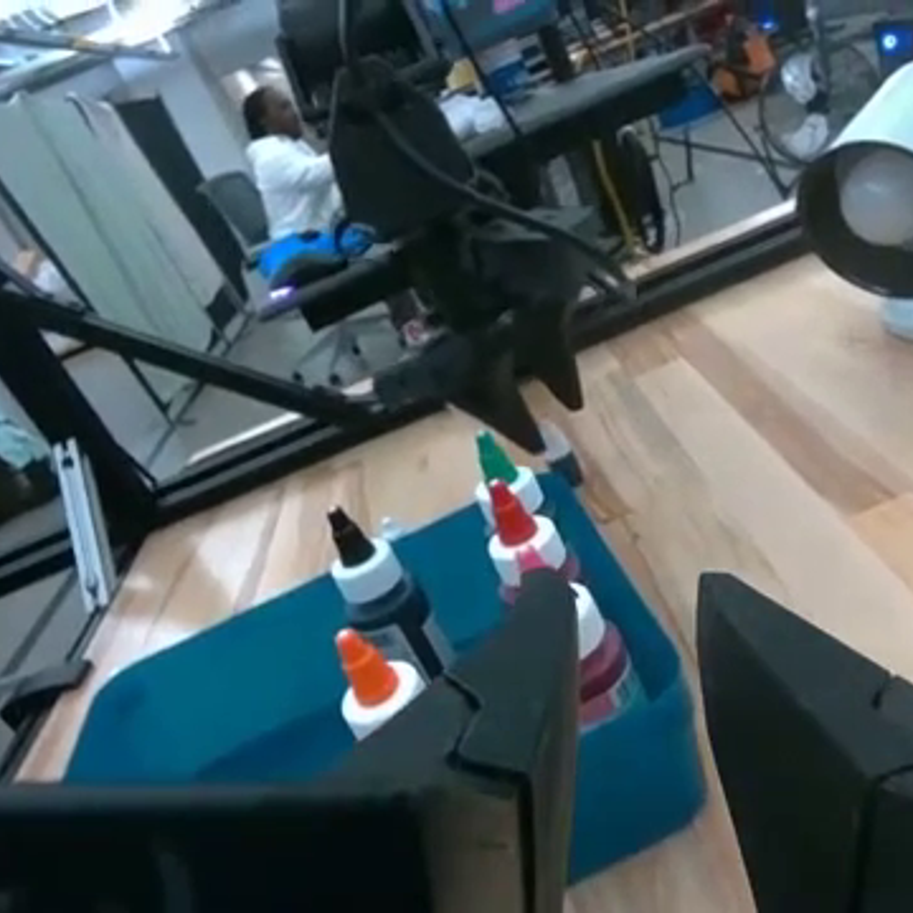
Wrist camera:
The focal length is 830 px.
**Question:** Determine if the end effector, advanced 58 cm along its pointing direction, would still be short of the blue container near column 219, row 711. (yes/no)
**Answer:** no

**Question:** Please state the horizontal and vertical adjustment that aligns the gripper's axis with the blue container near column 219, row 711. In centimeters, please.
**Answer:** 19 cm to the left, 21 cm down

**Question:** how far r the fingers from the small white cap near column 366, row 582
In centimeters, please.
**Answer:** 25 cm

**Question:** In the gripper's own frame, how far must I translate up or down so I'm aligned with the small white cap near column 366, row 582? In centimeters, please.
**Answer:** 11 cm down

